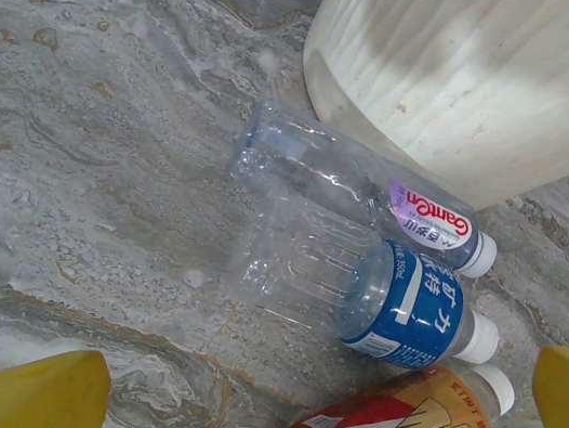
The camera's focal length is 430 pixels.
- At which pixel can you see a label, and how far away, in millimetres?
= (433, 216), 247 mm
